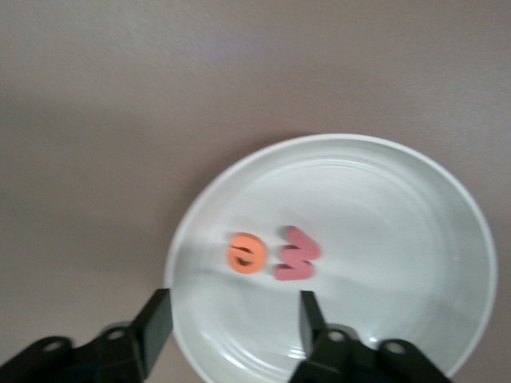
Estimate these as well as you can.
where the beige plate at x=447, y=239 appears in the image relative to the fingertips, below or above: Above
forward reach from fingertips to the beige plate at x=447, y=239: 2.9 centimeters
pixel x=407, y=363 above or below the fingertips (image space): Below
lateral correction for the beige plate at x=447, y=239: Right
